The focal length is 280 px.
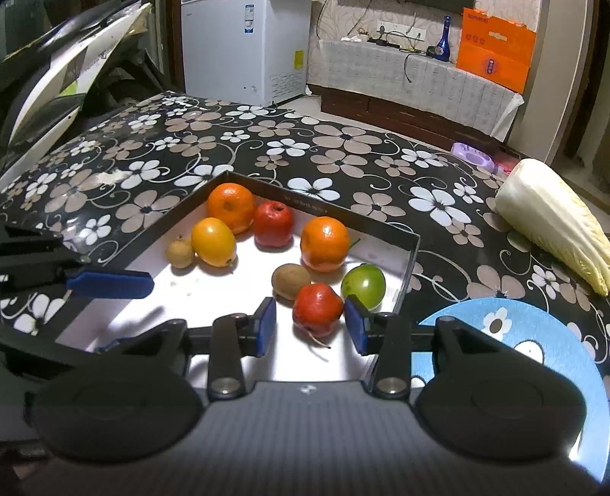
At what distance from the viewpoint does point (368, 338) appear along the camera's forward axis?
0.10 metres

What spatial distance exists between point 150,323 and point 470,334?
19.1 cm

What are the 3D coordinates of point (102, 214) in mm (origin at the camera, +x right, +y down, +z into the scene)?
(-231, -23, 255)

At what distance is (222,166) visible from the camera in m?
0.33

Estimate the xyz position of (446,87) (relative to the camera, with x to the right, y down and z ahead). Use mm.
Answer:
(749, -809, 1272)

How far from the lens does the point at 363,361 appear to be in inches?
6.43

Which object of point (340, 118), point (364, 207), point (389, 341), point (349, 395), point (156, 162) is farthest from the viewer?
point (340, 118)

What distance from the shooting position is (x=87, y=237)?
0.23 m

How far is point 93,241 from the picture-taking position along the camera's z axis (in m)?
0.23

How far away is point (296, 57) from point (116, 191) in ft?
6.23

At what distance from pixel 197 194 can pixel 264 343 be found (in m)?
0.16

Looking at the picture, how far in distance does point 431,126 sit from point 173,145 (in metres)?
1.50

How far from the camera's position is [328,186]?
1.013 ft

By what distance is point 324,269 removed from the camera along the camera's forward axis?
0.656ft

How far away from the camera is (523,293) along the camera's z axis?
20.9 cm

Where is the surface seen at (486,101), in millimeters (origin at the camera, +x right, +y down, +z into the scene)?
(957, -723, 1192)

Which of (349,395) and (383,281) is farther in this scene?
(383,281)

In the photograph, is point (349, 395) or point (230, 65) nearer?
point (349, 395)

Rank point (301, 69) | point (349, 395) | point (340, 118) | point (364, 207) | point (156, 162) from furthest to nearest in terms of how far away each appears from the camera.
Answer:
1. point (301, 69)
2. point (340, 118)
3. point (156, 162)
4. point (364, 207)
5. point (349, 395)

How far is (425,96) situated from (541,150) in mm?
1002

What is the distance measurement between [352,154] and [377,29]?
6.039 feet

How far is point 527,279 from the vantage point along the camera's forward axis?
0.724 ft

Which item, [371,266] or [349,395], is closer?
[349,395]
